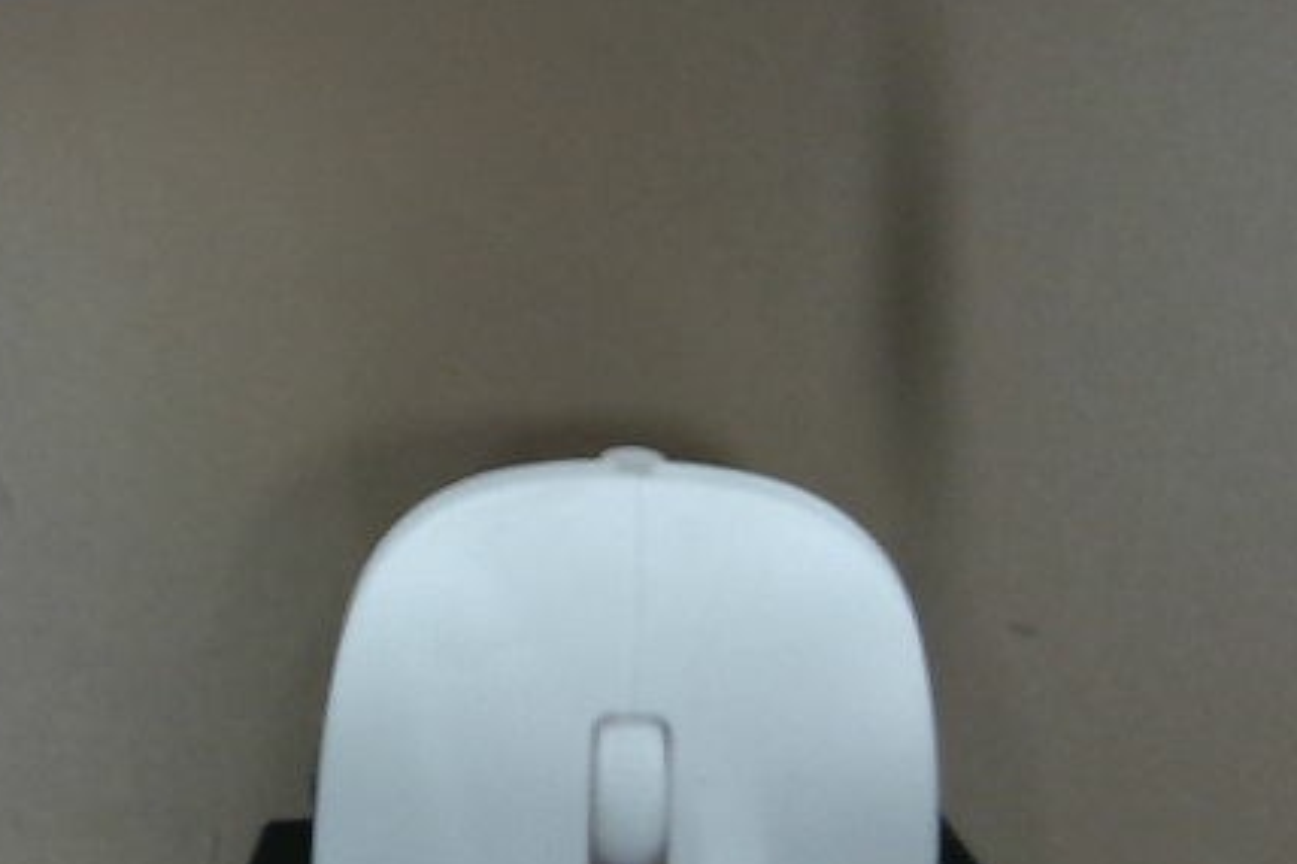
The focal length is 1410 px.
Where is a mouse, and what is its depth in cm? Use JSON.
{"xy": [628, 680], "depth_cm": 12.9}
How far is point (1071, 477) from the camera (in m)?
0.14
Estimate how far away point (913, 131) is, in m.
0.13
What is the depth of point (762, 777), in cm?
12.9
